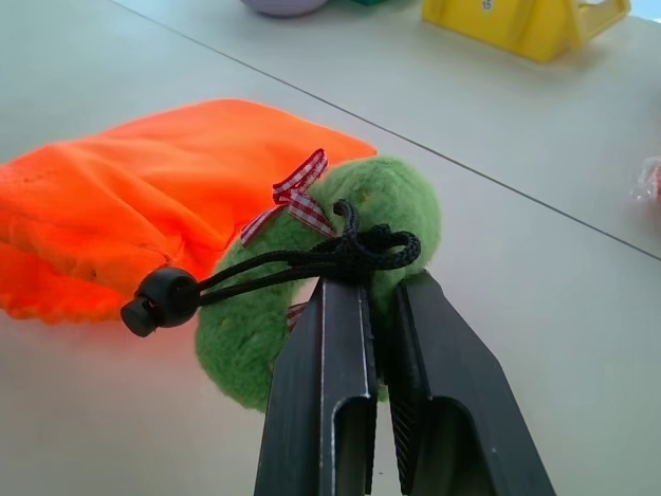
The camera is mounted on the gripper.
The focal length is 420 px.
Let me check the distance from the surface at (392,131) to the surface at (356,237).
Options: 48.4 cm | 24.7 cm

24.7 cm

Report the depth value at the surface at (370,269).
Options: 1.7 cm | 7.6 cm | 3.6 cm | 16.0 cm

7.6 cm

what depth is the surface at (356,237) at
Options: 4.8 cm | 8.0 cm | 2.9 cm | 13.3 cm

8.0 cm

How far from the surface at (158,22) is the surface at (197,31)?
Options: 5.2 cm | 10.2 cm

5.2 cm

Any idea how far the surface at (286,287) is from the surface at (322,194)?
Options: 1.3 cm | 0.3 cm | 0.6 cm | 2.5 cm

2.5 cm

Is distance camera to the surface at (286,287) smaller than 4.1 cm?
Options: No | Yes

No

